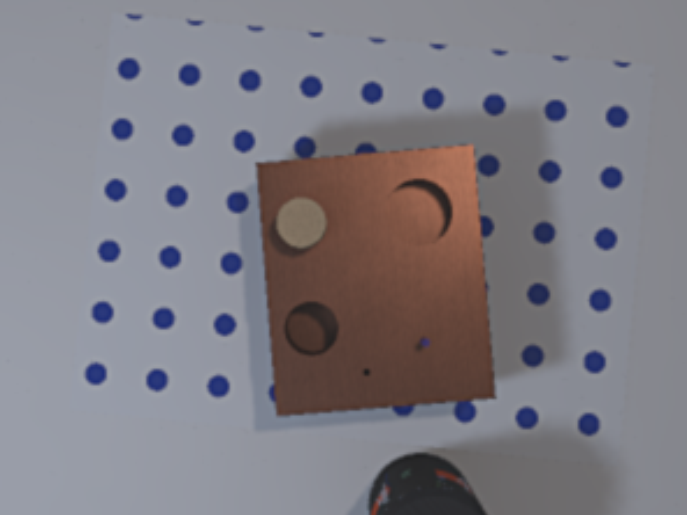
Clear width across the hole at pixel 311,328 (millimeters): 31 mm
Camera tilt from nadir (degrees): 1°
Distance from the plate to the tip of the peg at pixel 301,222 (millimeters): 26 mm
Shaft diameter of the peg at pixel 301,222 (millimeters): 27 mm
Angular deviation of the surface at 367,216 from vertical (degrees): 90°
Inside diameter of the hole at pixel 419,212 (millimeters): 39 mm
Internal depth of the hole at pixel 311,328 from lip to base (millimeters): 40 mm
